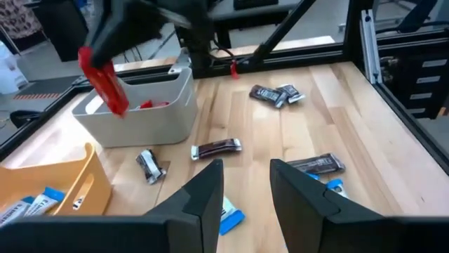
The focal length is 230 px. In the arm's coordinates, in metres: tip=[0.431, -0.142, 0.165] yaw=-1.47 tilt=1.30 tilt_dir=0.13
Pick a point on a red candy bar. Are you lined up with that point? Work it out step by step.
Red candy bar: at (104, 79)
Going straight down, the gripper lands: below the picture
Error right in the picture: about -0.146 m
Error up in the picture: about 0.151 m
Picture right, in the arm's axes = (cos(yaw), sin(yaw)) = (cos(-1.47), sin(-1.47)) = (0.101, -0.995)
Picture up, in the arm's axes = (-sin(yaw), cos(yaw)) = (0.995, 0.101)
Move = error right * picture right + error up * picture up = -0.146 * (0.101, -0.995) + 0.151 * (0.995, 0.101) = (0.135, 0.161) m
Target = tip + move = (0.431, -0.142) + (0.135, 0.161) = (0.566, 0.019) m
Length of the move = sqrt(0.135^2 + 0.161^2) = 0.210 m
Lined up (within 0.02 m)? 0.210 >= 0.02, so no
